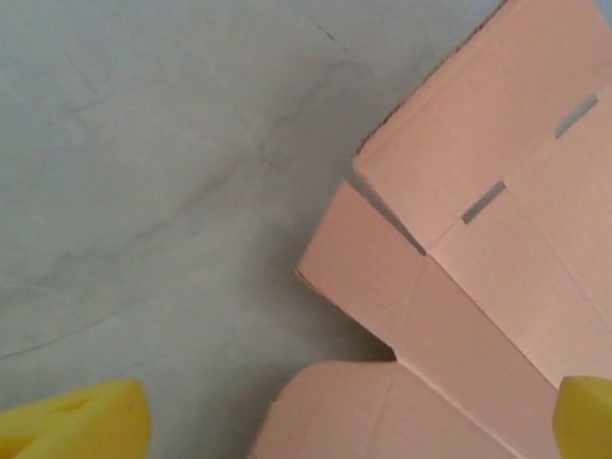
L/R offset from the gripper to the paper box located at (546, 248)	right: 0.08 metres
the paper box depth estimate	0.20 metres
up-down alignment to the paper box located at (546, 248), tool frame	down: 0.03 metres
